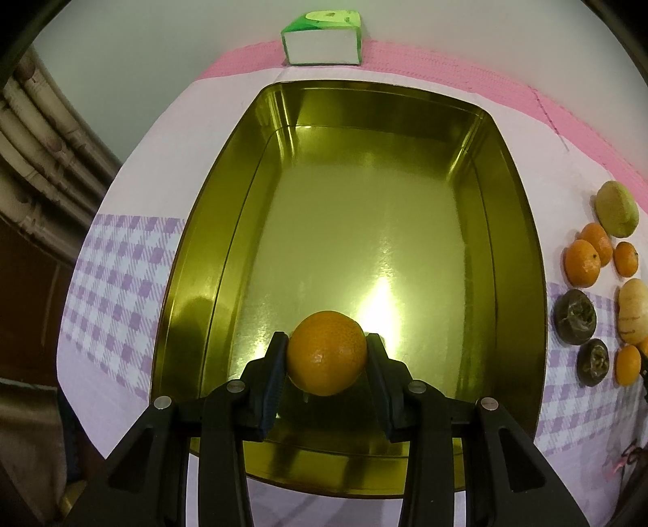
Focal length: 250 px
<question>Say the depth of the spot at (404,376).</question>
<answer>8.3 centimetres</answer>
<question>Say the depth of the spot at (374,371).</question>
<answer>9.2 centimetres</answer>
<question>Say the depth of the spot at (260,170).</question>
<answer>17.5 centimetres</answer>
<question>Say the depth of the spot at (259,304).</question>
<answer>14.4 centimetres</answer>
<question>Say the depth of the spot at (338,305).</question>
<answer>14.1 centimetres</answer>
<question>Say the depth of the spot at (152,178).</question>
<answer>19.2 centimetres</answer>
